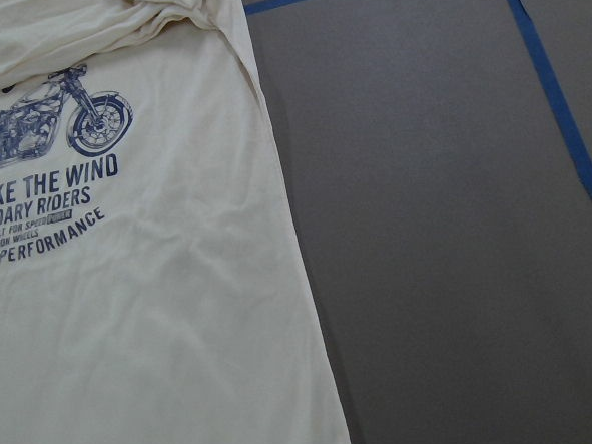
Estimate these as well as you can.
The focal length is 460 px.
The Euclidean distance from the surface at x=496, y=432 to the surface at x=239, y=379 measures 13.6 cm.
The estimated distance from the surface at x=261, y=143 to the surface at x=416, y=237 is 11.9 cm.
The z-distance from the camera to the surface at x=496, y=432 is 23.0 cm.
